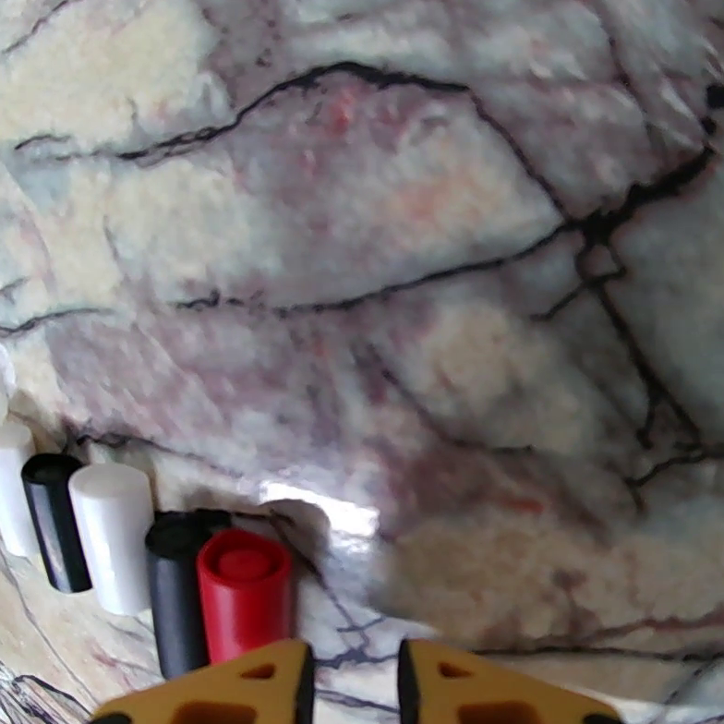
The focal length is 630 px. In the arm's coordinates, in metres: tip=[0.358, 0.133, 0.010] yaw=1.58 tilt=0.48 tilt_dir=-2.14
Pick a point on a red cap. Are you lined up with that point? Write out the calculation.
Red cap: at (244, 597)
Going straight down, the gripper lands at: (397, 585)
Offset right in the image ≈ -0.023 m
Offset up in the image ≈ 0.000 m
Image right, in the arm's axes = (cos(yaw), sin(yaw)) = (cos(1.58), sin(1.58)) = (-0.009, 1.000)
Image up, in the arm's axes = (-sin(yaw), cos(yaw)) = (-1.000, -0.009)
Move = offset right × image right + offset up × image up = -0.023 × (-0.009, 1.000) + 0.000 × (-1.000, -0.009) = (0.000, -0.023) m
Target = tip + move = (0.358, 0.133) + (0.000, -0.023) = (0.358, 0.110) m
Distance to move = √(0.000² + (-0.023)²) = 0.023 m
Lined up (within 0.02 m)? 0.023 ≥ 0.02, so no
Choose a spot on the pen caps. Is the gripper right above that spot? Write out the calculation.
Pen caps: at (105, 538)
Going straight down, the gripper lands at: (397, 585)
Offset right in the image ≈ -0.058 m
Offset up in the image ≈ 0.000 m
Image right, in the arm's axes = (cos(yaw), sin(yaw)) = (cos(1.58), sin(1.58)) = (-0.009, 1.000)
Image up, in the arm's axes = (-sin(yaw), cos(yaw)) = (-1.000, -0.009)
Move = offset right × image right + offset up × image up = -0.058 × (-0.009, 1.000) + 0.000 × (-1.000, -0.009) = (0.001, -0.058) m
Target = tip + move = (0.358, 0.133) + (0.001, -0.058) = (0.359, 0.075) m
Distance to move = √(0.001² + (-0.058)²) = 0.058 m
Lined up (within 0.02 m)? 0.058 ≥ 0.02, so no
